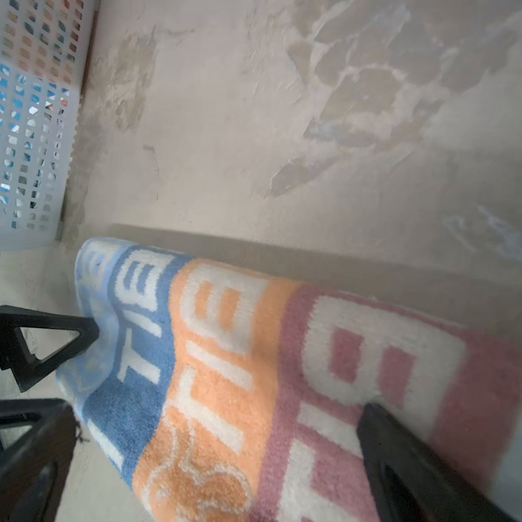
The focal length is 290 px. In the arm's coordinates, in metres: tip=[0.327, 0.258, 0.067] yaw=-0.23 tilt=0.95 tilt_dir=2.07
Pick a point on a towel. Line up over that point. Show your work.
Towel: pixel (227, 377)
Going straight down, the gripper lands at: (270, 403)
Offset right in the picture ≈ -0.022 m
Offset up in the picture ≈ 0.006 m
Picture right, in the arm's axes = (cos(yaw), sin(yaw)) = (cos(-0.23), sin(-0.23)) = (0.974, -0.228)
Picture up, in the arm's axes = (-sin(yaw), cos(yaw)) = (0.228, 0.974)
Move = offset right · picture right + offset up · picture up = -0.022 · (0.974, -0.228) + 0.006 · (0.228, 0.974) = (-0.020, 0.011) m
Goal = tip + move = (0.327, 0.258) + (-0.020, 0.011) = (0.307, 0.269) m
Distance to move = √((-0.020)² + 0.011²) = 0.023 m
Already lined up (within 0.02 m)? 0.023 ≥ 0.02, so no
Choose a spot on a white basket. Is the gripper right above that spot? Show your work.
White basket: pixel (15, 57)
Going straight down, the gripper lands at: (270, 403)
Offset right in the picture ≈ -0.212 m
Offset up in the picture ≈ 0.244 m
Picture right, in the arm's axes = (cos(yaw), sin(yaw)) = (cos(-0.23), sin(-0.23)) = (0.974, -0.228)
Picture up, in the arm's axes = (-sin(yaw), cos(yaw)) = (0.228, 0.974)
Move = offset right · picture right + offset up · picture up = -0.212 · (0.974, -0.228) + 0.244 · (0.228, 0.974) = (-0.151, 0.286) m
Goal = tip + move = (0.327, 0.258) + (-0.151, 0.286) = (0.176, 0.544) m
Distance to move = √((-0.151)² + 0.286²) = 0.323 m
Lined up (within 0.02 m)? 0.323 ≥ 0.02, so no
